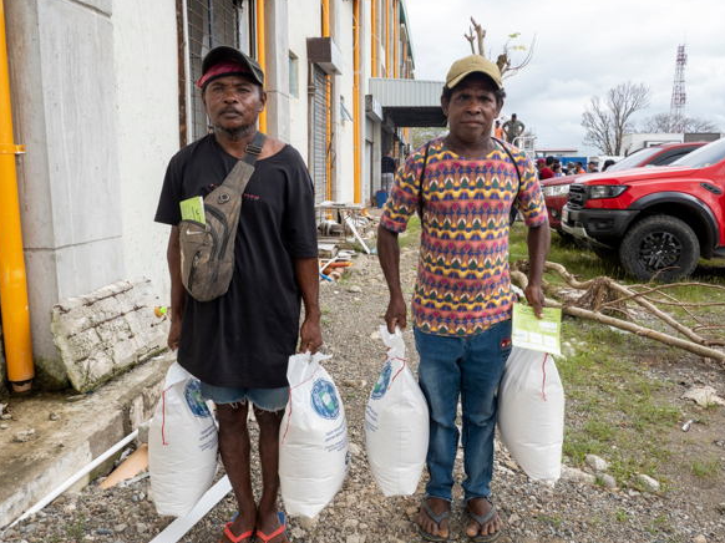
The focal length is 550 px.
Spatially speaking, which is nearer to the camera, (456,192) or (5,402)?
(456,192)

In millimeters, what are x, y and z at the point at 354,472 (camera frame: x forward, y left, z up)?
(2772, 40, -1011)

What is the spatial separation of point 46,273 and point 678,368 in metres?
4.33

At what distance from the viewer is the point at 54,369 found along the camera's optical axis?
302 cm

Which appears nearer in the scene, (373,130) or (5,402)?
(5,402)

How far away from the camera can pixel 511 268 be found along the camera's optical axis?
6338 millimetres

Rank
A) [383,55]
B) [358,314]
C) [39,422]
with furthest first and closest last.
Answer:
1. [383,55]
2. [358,314]
3. [39,422]

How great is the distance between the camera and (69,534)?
2.19 metres

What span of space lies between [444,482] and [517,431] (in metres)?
0.38

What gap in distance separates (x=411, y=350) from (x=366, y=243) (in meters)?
5.72

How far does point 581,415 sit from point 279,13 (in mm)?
5849

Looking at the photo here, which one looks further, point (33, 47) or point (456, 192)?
point (33, 47)

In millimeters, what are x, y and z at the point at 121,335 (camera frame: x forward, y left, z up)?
(3315, 1448, -384)

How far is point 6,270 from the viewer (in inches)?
113

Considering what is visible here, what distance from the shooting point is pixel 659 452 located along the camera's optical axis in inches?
116

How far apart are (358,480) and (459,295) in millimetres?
1202

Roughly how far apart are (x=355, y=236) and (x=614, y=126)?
53.2 metres

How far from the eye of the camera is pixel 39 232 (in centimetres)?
292

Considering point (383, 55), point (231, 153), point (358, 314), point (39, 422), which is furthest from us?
point (383, 55)

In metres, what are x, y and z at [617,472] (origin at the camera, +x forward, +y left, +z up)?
(2.76, -1.28, -1.01)

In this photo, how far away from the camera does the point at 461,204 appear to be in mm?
2009

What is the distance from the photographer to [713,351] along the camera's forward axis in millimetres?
4004

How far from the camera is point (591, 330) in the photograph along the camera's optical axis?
4978mm
